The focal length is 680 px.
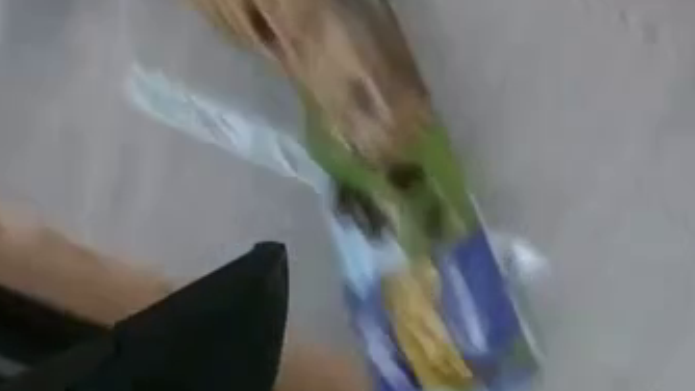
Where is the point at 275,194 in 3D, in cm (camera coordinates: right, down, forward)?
(-1.5, 0.0, 15.2)

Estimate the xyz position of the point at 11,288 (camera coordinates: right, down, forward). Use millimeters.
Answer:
(-86, 23, 187)

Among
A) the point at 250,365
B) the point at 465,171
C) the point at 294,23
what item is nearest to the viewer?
the point at 250,365

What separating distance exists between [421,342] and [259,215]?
0.046 m

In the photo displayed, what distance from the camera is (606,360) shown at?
14.6 cm

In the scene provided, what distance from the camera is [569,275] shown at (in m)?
0.140

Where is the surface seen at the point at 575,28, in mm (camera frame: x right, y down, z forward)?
(42, -31, 118)

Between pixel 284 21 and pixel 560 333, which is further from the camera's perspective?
pixel 560 333

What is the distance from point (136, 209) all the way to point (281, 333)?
73mm

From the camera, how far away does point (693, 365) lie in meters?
0.141

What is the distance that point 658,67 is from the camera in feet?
0.383

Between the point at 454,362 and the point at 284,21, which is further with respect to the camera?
the point at 454,362

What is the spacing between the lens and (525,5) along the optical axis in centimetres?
11.9

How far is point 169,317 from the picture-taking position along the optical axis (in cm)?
8.1

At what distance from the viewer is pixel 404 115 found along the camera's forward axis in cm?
12.3

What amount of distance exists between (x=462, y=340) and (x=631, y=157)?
51 mm

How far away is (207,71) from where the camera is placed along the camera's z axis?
0.144 m

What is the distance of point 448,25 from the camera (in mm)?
125

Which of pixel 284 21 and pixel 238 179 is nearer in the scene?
pixel 284 21

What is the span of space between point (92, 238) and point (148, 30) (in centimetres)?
5.6

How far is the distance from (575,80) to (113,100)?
0.099 m

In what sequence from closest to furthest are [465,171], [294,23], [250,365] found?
[250,365], [294,23], [465,171]

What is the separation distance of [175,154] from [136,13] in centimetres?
3.1
